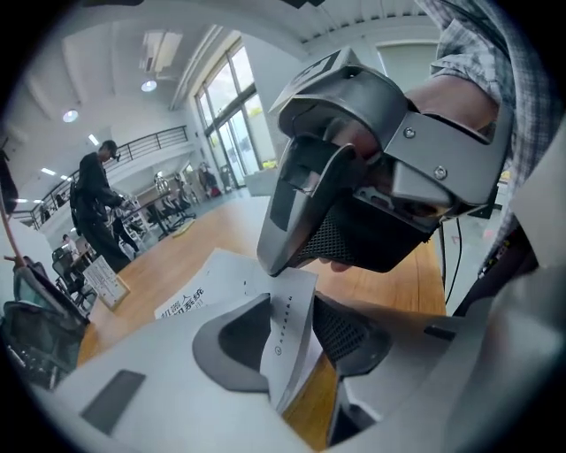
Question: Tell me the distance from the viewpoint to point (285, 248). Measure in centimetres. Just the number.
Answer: 10

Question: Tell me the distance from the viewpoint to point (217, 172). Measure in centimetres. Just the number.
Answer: 443

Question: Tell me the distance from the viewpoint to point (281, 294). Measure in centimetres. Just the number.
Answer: 9

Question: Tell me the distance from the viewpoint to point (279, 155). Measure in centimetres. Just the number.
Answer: 264

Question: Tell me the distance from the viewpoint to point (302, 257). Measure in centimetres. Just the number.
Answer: 12

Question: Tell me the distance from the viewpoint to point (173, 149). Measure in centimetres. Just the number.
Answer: 360

